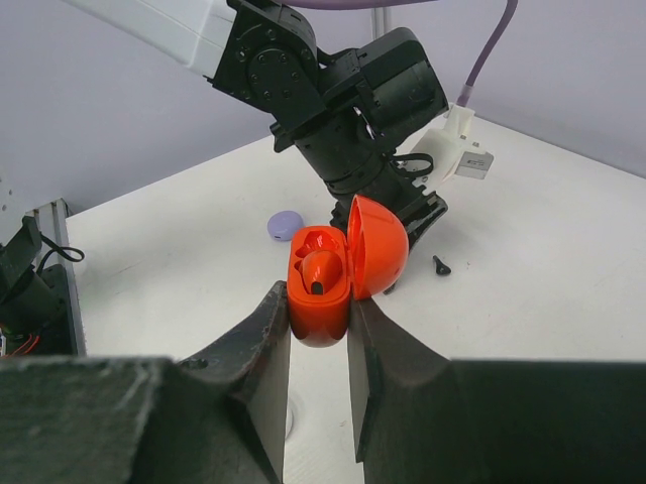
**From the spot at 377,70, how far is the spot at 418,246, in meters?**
0.25

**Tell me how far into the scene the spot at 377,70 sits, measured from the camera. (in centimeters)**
28

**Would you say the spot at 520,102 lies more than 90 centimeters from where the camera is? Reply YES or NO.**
NO

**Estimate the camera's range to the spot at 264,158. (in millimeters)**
704

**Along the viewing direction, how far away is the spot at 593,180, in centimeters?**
53

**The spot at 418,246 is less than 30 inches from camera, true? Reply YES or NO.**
YES

